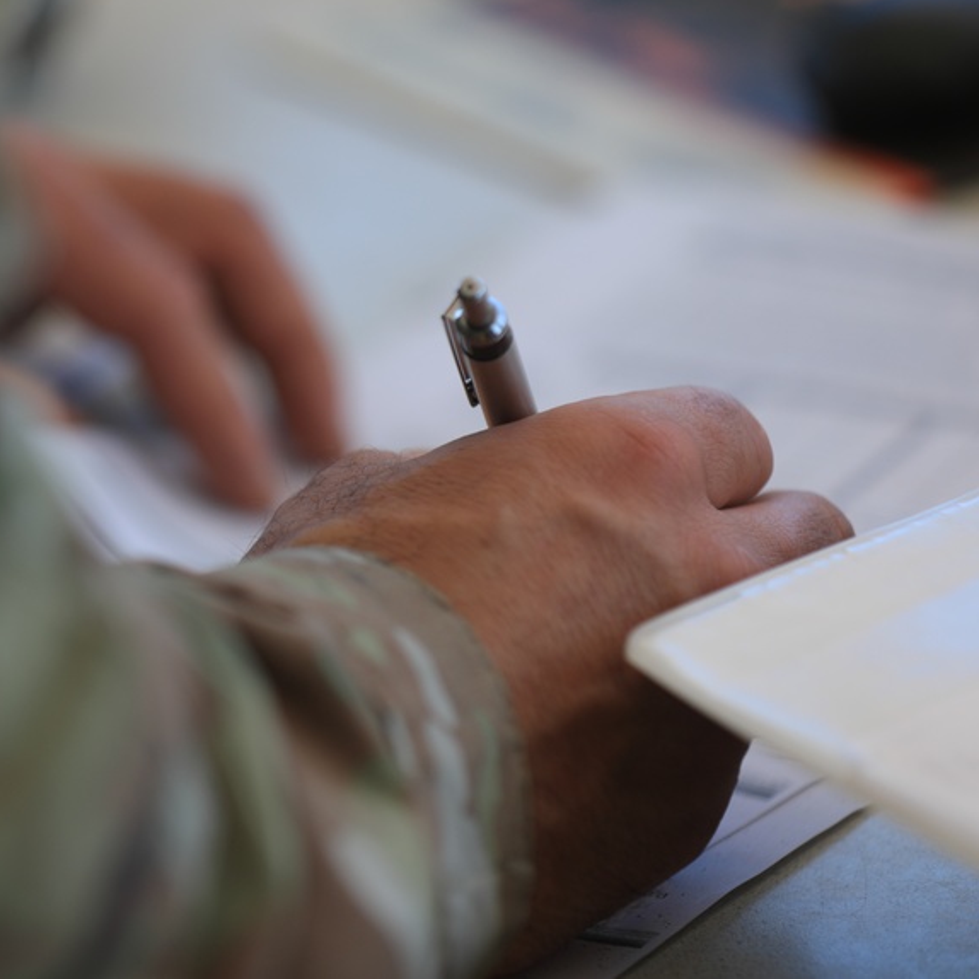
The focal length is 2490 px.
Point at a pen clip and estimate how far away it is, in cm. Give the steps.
Location: (459, 350)
Edge pixels: (452, 301), (473, 405)
Apparent size = √((473 - 452)² + (405 - 301)²) = 106 px
True size ≈ 2.7 cm
Distance from the camera = focal length × true size / apparent size = 2490 × 2.7 / 106 = 63.4 cm
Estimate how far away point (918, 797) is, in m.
0.53
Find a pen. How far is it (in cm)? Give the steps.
Location: (488, 355)
Edge pixels: (463, 283), (510, 420)
Apparent size = √((510 - 463)² + (420 - 283)²) = 145 px
True size ≈ 3.6 cm
Distance from the camera = focal length × true size / apparent size = 2490 × 3.6 / 145 = 61.8 cm
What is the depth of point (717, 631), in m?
0.57
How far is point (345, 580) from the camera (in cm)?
57.2
